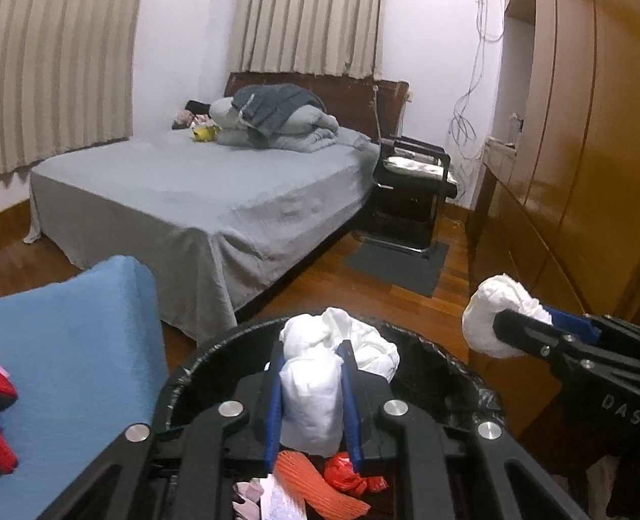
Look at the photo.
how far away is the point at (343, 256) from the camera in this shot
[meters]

Roughly 1.629 m from the viewpoint.

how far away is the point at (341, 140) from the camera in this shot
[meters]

Roughly 2.048 m from the viewpoint.

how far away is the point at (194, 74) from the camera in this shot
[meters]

Roughly 2.683 m from the viewpoint.

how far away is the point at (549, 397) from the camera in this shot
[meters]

Roughly 0.411 m from the viewpoint.

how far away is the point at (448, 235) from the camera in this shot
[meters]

Roughly 2.127 m from the viewpoint.

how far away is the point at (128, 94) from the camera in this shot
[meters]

Roughly 2.060 m from the viewpoint.

